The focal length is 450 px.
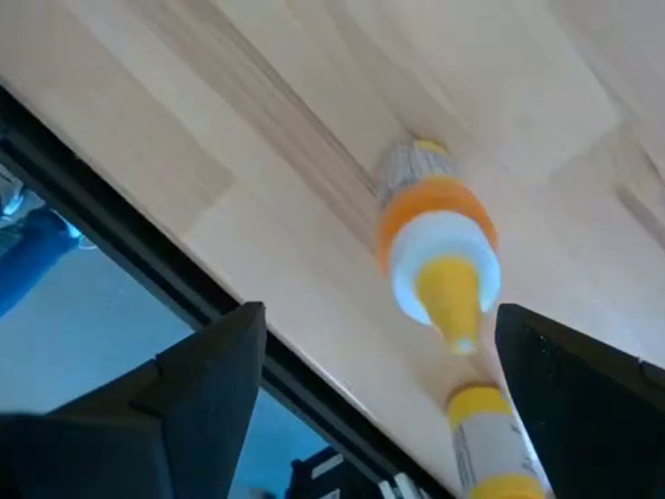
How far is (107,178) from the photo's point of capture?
214 mm

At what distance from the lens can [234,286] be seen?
0.761 ft

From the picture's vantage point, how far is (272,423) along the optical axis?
54.01 inches

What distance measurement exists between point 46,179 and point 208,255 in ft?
0.269

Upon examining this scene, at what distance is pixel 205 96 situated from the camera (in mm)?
192

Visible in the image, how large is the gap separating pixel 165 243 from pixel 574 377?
19.9 centimetres

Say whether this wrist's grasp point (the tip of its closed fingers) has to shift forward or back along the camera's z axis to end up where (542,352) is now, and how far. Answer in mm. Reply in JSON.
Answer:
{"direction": "back", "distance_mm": 25}

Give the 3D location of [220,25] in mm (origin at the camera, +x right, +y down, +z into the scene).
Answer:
(-45, -90, 180)

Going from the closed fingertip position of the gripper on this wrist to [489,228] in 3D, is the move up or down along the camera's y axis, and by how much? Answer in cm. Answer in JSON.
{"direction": "up", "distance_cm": 2.4}

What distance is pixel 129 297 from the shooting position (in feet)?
3.993

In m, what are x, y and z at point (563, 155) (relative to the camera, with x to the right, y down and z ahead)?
(0.098, -0.040, 0.188)

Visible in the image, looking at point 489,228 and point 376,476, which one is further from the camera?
point 376,476

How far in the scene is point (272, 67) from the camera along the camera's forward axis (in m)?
0.185

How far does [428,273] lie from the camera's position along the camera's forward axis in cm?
10.7

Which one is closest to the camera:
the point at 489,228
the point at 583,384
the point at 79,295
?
the point at 583,384

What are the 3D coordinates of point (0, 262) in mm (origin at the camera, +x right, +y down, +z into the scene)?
(-617, 25, 843)

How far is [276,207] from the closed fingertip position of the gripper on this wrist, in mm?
116

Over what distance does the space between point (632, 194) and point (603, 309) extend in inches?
2.34

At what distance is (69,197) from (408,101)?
0.534 ft

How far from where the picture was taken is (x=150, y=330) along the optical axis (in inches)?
49.70

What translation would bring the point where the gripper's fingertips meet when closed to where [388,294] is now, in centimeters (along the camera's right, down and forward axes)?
(1.5, 0.5, 11.6)

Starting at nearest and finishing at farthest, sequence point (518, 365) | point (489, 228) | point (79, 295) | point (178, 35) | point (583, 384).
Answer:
point (583, 384), point (518, 365), point (489, 228), point (178, 35), point (79, 295)

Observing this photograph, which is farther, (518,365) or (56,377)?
(56,377)

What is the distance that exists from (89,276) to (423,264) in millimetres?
1275

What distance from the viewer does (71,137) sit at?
0.207m

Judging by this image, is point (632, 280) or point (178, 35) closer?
point (178, 35)

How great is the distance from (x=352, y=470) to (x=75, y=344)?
114.6 centimetres
